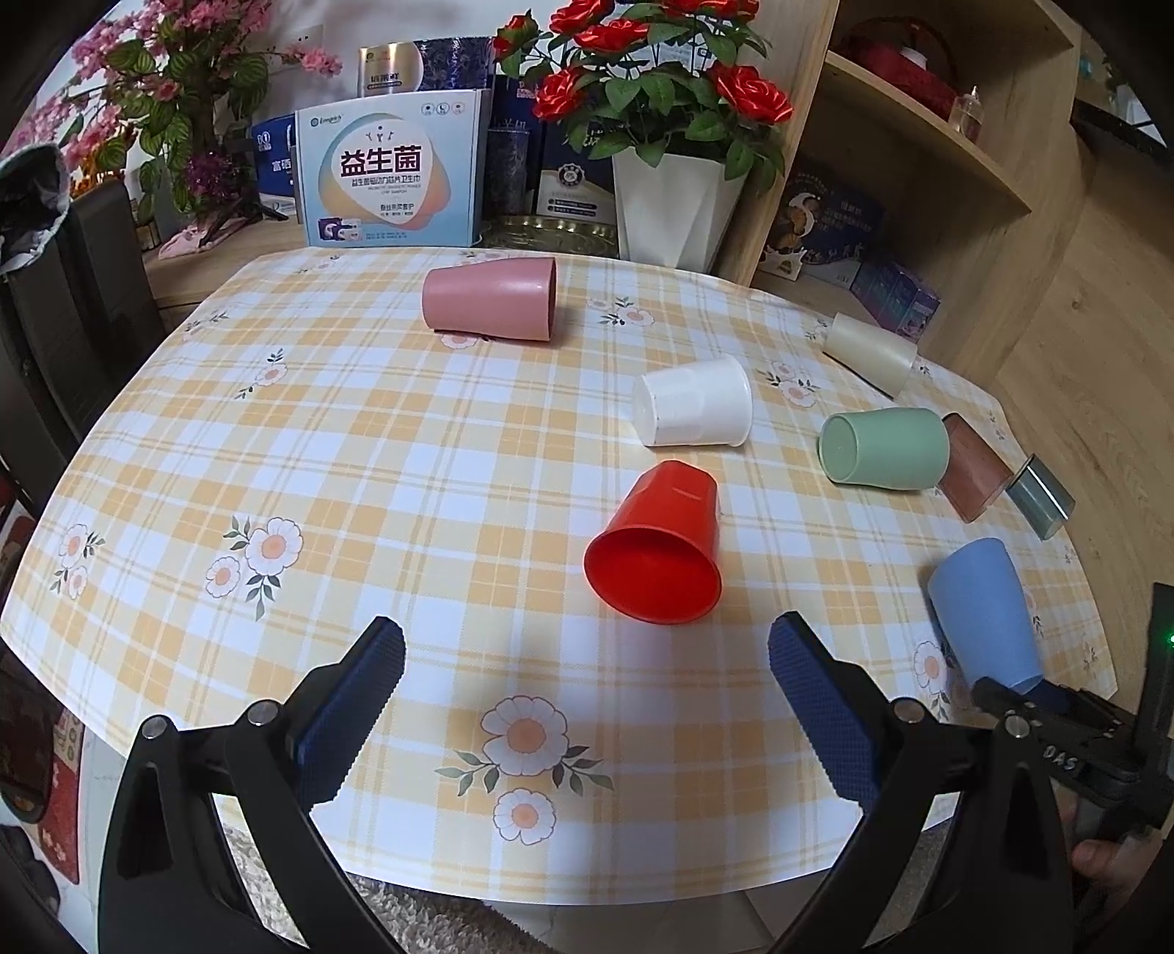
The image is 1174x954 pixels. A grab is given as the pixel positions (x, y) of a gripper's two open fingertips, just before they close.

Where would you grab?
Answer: [[601, 498], [729, 564]]

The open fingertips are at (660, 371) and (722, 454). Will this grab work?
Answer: Yes

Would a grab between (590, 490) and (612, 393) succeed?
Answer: No

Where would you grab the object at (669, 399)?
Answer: [[627, 387], [754, 425]]

